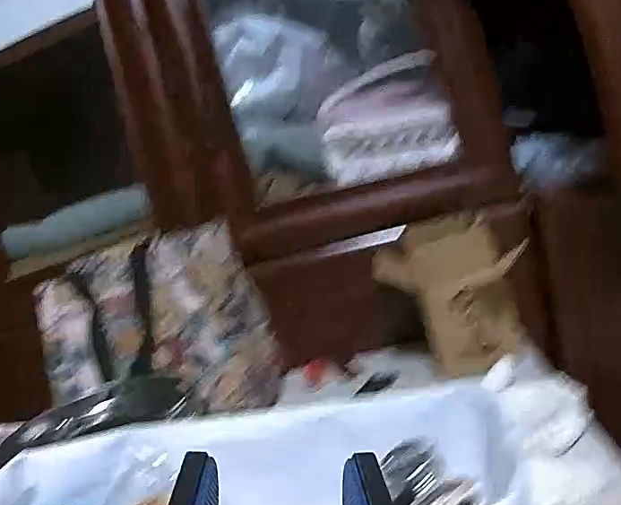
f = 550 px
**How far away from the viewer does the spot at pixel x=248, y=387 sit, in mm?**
~569 millimetres

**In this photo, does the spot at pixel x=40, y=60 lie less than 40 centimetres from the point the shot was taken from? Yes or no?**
no

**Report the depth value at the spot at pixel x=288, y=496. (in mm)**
~320 millimetres

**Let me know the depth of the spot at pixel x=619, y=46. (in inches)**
~17.6 inches

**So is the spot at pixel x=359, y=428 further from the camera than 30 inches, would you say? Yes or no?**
no

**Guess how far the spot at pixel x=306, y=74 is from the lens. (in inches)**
~28.7 inches

